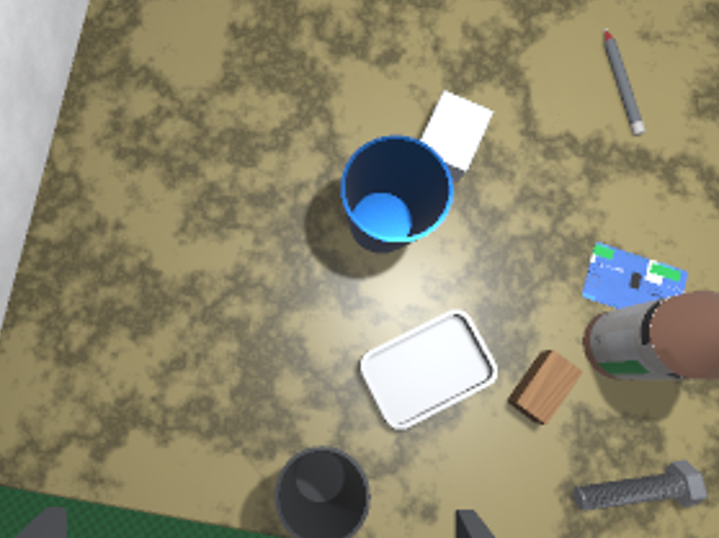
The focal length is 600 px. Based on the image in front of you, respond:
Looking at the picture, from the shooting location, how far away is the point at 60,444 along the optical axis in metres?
0.497

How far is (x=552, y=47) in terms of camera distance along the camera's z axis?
2.004 ft

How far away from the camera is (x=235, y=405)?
1.699ft

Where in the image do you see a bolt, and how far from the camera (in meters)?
[645, 490], 0.514 meters

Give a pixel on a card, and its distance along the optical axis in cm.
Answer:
(630, 279), 57.2 cm

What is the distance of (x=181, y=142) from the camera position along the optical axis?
1.830ft

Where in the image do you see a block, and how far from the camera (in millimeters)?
(545,387), 519 millimeters

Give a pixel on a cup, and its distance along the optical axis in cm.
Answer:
[323, 495], 50.8 cm

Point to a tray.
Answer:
(429, 369)

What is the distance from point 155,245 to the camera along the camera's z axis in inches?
21.14

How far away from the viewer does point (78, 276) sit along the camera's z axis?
0.525m

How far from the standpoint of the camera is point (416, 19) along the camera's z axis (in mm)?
604

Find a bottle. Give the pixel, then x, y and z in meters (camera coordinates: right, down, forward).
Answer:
(684, 338), at (0.213, 0.046, 0.424)
